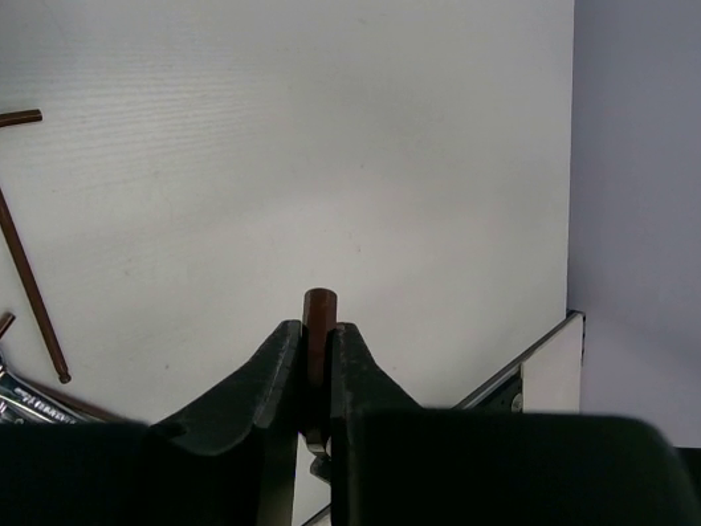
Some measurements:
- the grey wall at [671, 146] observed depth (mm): 653
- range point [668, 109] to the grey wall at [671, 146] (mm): 45
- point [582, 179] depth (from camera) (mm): 738
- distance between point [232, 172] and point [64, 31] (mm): 121
